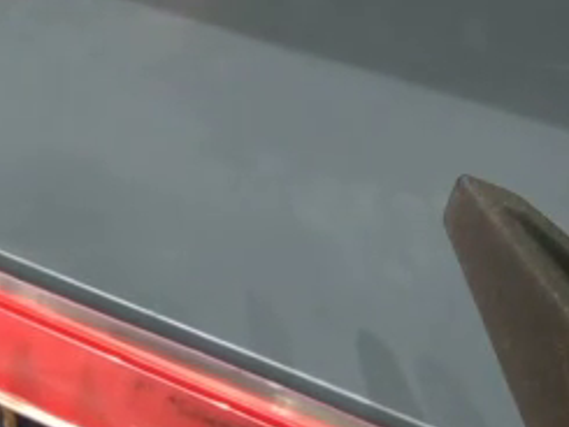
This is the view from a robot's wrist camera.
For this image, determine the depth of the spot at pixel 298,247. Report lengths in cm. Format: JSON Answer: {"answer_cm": 27.4}
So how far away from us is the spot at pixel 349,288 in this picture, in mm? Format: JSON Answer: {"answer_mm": 268}
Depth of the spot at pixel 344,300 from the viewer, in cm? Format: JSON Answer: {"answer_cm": 26.4}
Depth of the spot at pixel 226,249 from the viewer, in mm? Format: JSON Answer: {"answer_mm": 265}
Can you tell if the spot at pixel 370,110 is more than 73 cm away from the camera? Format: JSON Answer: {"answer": false}
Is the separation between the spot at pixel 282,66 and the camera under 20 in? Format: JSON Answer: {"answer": true}
